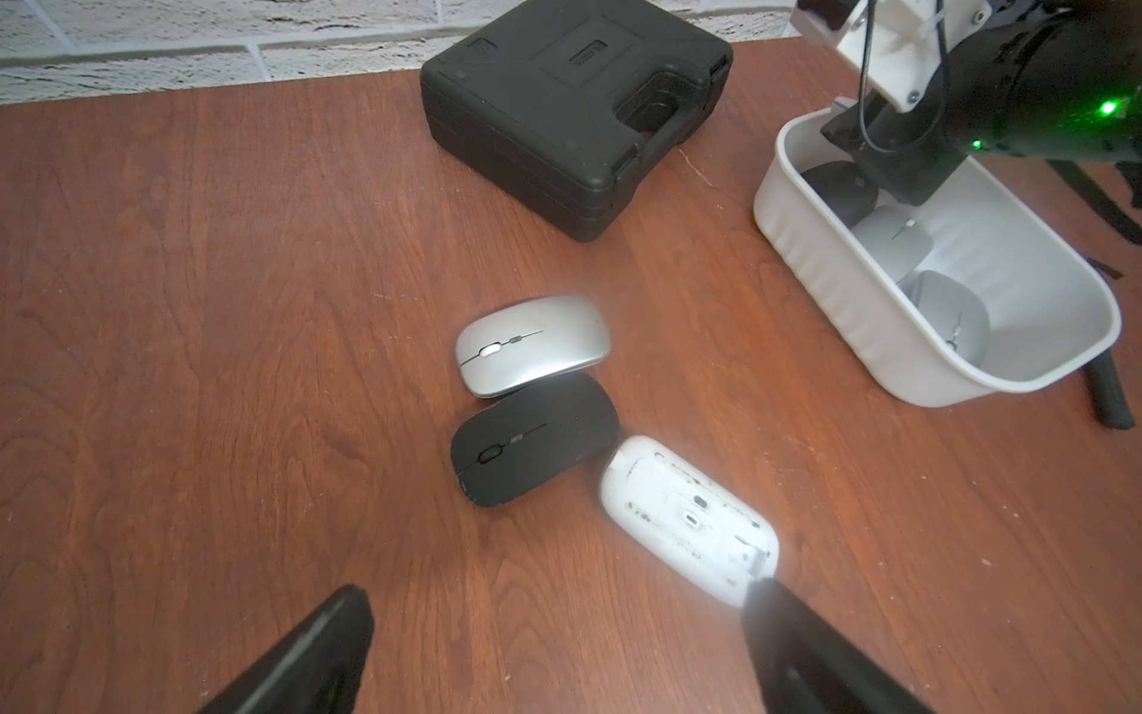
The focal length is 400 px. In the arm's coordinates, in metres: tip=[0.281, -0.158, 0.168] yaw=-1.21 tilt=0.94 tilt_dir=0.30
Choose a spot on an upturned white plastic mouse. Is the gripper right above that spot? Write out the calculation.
Upturned white plastic mouse: at (686, 520)
Where the gripper would land: (541, 586)
Offset right in the picture ≈ 0.084 m
Offset up in the picture ≈ 0.032 m
Picture right, in the arm's axes = (cos(yaw), sin(yaw)) = (cos(-1.21), sin(-1.21)) = (0.353, -0.936)
Picture up, in the arm's axes = (-sin(yaw), cos(yaw)) = (0.936, 0.353)
Move = offset right * picture right + offset up * picture up = 0.084 * (0.353, -0.936) + 0.032 * (0.936, 0.353) = (0.060, -0.067) m
Goal = tip + move = (0.281, -0.158) + (0.060, -0.067) = (0.341, -0.225) m
Distance to move = sqrt(0.060^2 + (-0.067)^2) = 0.090 m
Lined up (within 0.02 m)? 0.090 >= 0.02, so no
